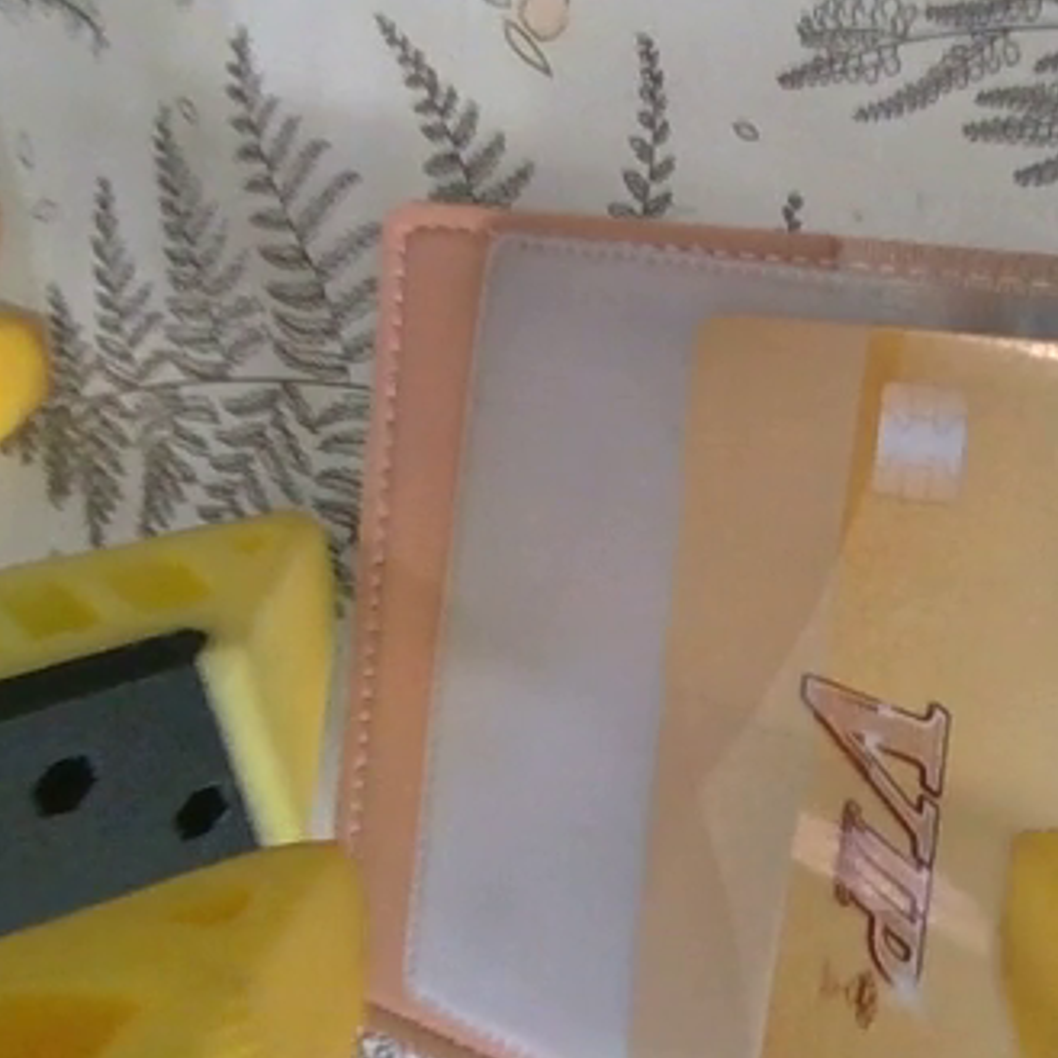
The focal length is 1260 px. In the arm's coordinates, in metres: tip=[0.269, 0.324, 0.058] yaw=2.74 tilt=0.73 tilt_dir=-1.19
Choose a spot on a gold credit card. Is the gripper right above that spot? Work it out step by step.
Gold credit card: pixel (982, 619)
Spot straight below the gripper: (880, 794)
Error right in the image ≈ 0.011 m
Error up in the image ≈ 0.018 m
Image right, in the arm's axes = (cos(yaw), sin(yaw)) = (cos(2.74), sin(2.74)) = (-0.920, 0.391)
Image up, in the arm's axes = (-sin(yaw), cos(yaw)) = (-0.391, -0.920)
Move = error right × image right + error up × image up = 0.011 × (-0.920, 0.391) + 0.018 × (-0.391, -0.920) = (-0.017, -0.012) m
Target = tip + move = (0.269, 0.324) + (-0.017, -0.012) = (0.252, 0.312) m
Length of the move = √((-0.017)² + (-0.012)²) = 0.021 m
Lined up (within 0.02 m)? 0.021 ≥ 0.02, so no
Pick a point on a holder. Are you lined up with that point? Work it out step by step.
Holder: pixel (410, 583)
Spot straight below the gripper: (880, 794)
Error right in the image ≈ -0.062 m
Error up in the image ≈ 0.020 m
Image right, in the arm's axes = (cos(yaw), sin(yaw)) = (cos(2.74), sin(2.74)) = (-0.920, 0.391)
Image up, in the arm's axes = (-sin(yaw), cos(yaw)) = (-0.391, -0.920)
Move = error right × image right + error up × image up = -0.062 × (-0.920, 0.391) + 0.020 × (-0.391, -0.920) = (0.049, -0.043) m
Target = tip + move = (0.269, 0.324) + (0.049, -0.043) = (0.318, 0.281) m
Length of the move = √(0.049² + (-0.043)²) = 0.065 m
Lined up (within 0.02 m)? 0.065 ≥ 0.02, so no
